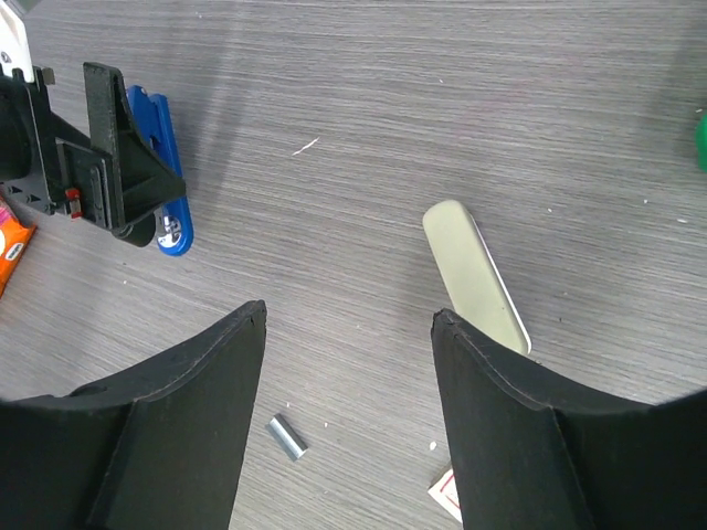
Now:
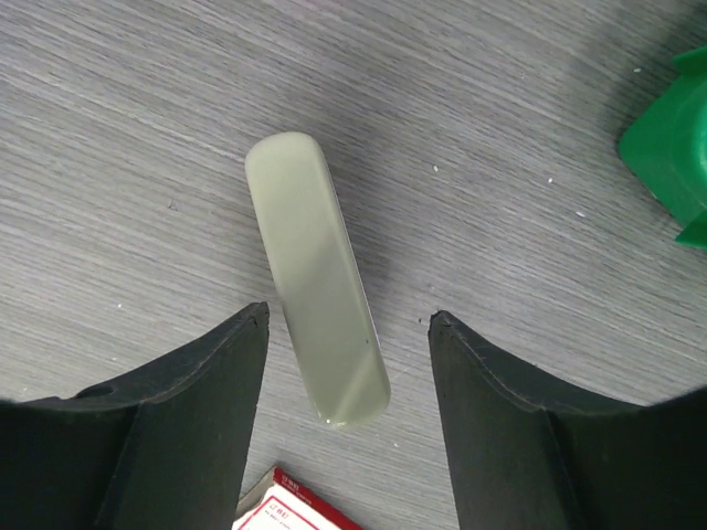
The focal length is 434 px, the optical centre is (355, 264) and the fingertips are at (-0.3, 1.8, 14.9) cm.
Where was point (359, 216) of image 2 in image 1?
[501, 250]
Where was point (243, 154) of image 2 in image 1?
[422, 222]
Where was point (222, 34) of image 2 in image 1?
[405, 163]
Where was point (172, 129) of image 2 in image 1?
[383, 218]
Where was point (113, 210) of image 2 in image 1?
[353, 268]
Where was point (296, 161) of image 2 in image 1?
[450, 215]
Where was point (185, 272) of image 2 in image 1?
[394, 301]
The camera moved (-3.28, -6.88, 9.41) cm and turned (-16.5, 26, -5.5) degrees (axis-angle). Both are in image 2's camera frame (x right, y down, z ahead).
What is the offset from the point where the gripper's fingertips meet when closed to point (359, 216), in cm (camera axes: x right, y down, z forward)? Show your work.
Same point in image 1: (501, 250)
Lens distortion: small
Corrected for the turn = (501, 250) rotated by (16.5, -26, 5.5) degrees = (306, 127)
Shift in y = 127 - 216 = -89 px
Pixels from centre = 127 - 264 = -137 px
Depth = (focal length × move down - pixels from centre × move ahead) / shift = (434 × (-6.88) - (-137) × 9.41) / (-89) = (-2985.92 - (-1289.17)) / (-89) = -1696.75 / (-89) = 19.1 cm
Right of the camera = (x - centre x) × depth / focal length = (359 - 355) × 19.1 / 434 = 0.2 cm
Down from the camera = (y - centre y) × depth / focal length = (216 - 264) × 19.1 / 434 = -2.1 cm
From the fingertips = (right, down, depth) - fingertips = (0.2, -2.1, 19.1) - (-0.3, 1.8, 14.9) = (0.5, -3.9, 4.2) cm
Between the fingers? no
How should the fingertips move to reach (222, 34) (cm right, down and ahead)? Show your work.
Same point in image 1: (405, 163)
Lens distortion: small
Corrected for the turn = (405, 163) rotated by (16.5, -26, 5.5) degrees = (213, 2)
Shift in y = 2 - 34 = -32 px
Pixels from centre = 2 - 264 = -262 px
Depth = (focal length × move down - pixels from centre × move ahead) / shift = (434 × (-6.88) - (-262) × 9.41) / (-32) = (-2985.92 - (-2465.42)) / (-32) = -520.5 / (-32) = 16.3 cm
Right of the camera = (x - centre x) × depth / focal length = (222 - 355) × 16.3 / 434 = -5.0 cm
Down from the camera = (y - centre y) × depth / focal length = (34 - 264) × 16.3 / 434 = -8.6 cm
From the fingertips = (right, down, depth) - fingertips = (-5.0, -8.6, 16.3) - (-0.3, 1.8, 14.9) = (-4.7, -10.4, 1.4) cm
Between the fingers? no
